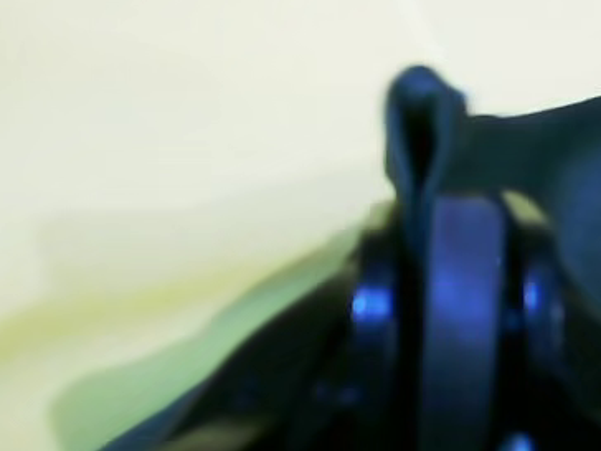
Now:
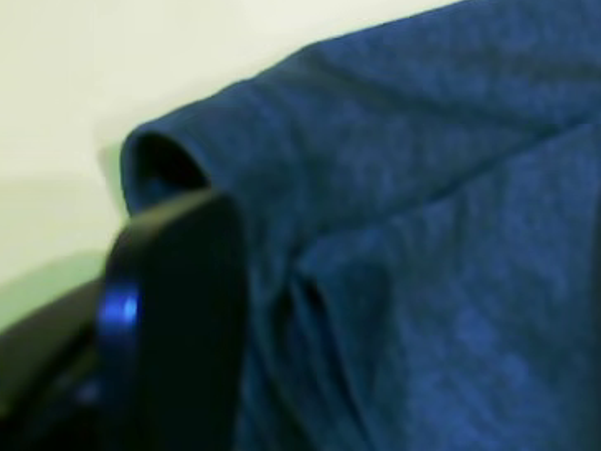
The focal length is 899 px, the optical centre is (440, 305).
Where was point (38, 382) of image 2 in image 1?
on the gripper
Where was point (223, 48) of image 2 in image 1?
out of view
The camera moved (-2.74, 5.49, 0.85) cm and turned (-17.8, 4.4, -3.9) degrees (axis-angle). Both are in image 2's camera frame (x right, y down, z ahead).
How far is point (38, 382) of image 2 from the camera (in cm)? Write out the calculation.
In image 1: it moves with the camera, so can't triangulate
Estimated depth: about 7.8 cm
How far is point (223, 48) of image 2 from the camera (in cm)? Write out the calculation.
In image 1: out of view, so can't triangulate
Estimated depth: about 15.3 cm
